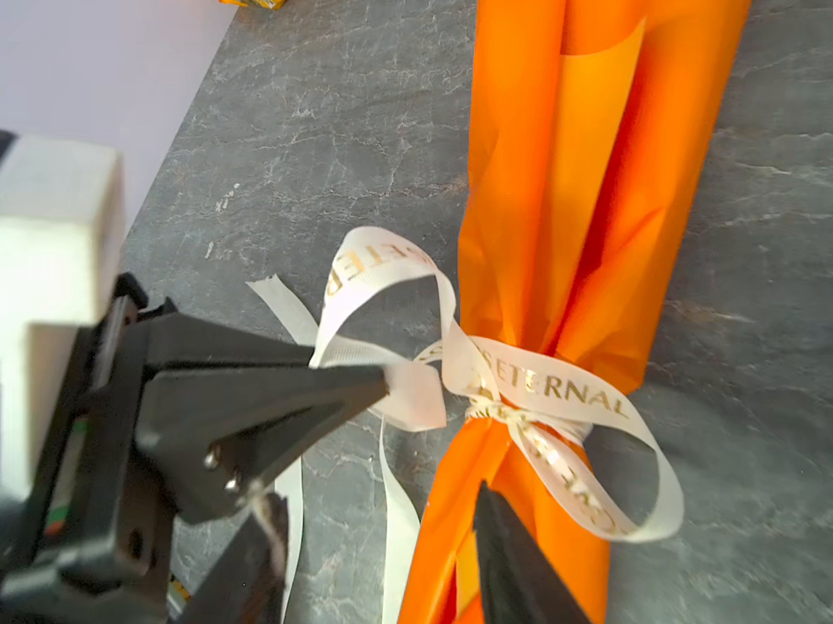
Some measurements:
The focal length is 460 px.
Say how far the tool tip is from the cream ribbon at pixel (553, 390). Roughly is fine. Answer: approx. 5 in
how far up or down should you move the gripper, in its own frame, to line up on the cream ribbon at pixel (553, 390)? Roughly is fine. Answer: 2 in down
